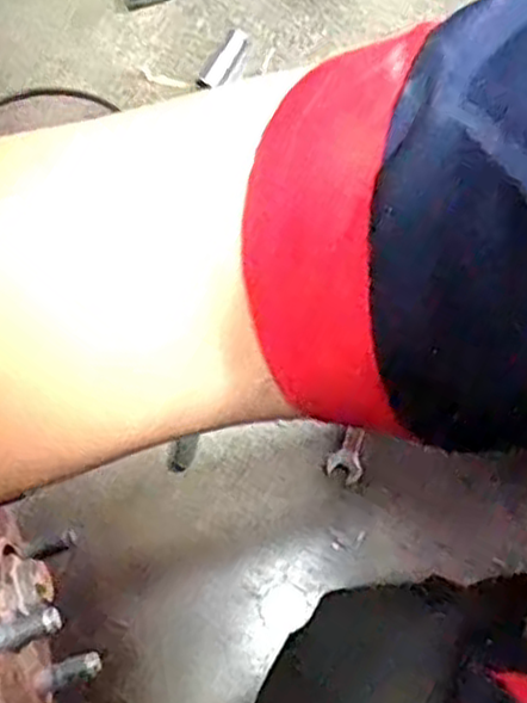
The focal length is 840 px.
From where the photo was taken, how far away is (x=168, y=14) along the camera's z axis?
923mm

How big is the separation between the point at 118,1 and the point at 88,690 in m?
0.714

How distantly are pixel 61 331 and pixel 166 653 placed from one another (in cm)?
61.8

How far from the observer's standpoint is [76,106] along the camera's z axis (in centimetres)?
90.1

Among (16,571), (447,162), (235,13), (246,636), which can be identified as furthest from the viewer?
(235,13)

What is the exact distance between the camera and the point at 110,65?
3.000 feet

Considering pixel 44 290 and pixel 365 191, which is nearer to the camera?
pixel 365 191

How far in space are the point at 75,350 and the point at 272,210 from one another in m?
0.060

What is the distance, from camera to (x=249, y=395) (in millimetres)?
221

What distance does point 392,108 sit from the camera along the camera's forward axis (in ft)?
0.577

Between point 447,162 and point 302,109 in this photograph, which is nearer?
point 447,162

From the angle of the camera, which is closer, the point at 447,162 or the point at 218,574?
the point at 447,162

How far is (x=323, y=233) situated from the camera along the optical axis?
7.21 inches

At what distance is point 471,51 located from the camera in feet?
0.575

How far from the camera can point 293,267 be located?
188 millimetres

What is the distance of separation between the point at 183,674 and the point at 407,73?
2.232 ft

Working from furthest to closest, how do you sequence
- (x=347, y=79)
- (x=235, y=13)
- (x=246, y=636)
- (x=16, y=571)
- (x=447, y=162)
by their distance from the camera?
(x=235, y=13)
(x=246, y=636)
(x=16, y=571)
(x=347, y=79)
(x=447, y=162)

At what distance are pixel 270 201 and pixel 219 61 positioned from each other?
0.771m

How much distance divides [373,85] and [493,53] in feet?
0.084

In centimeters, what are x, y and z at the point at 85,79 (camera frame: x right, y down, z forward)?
(-19.8, -30.2, 91.4)

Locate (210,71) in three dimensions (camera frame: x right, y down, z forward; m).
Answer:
(-0.058, -0.308, 0.906)

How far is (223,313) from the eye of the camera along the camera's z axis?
0.703ft

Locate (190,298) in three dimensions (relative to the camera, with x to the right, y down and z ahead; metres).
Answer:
(-0.019, -0.013, 0.212)
